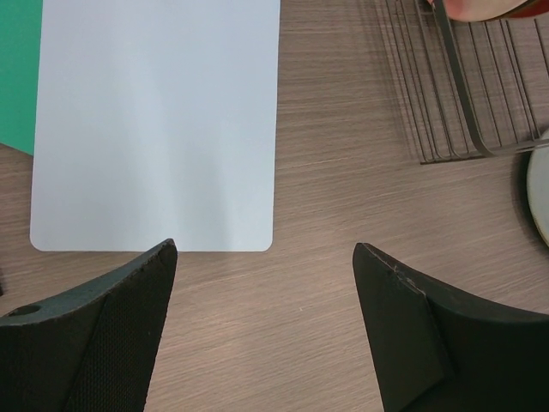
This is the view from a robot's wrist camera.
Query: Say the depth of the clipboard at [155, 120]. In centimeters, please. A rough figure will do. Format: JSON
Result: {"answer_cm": 32}
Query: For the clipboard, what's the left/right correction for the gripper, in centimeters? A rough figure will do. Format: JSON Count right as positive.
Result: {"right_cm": -11}
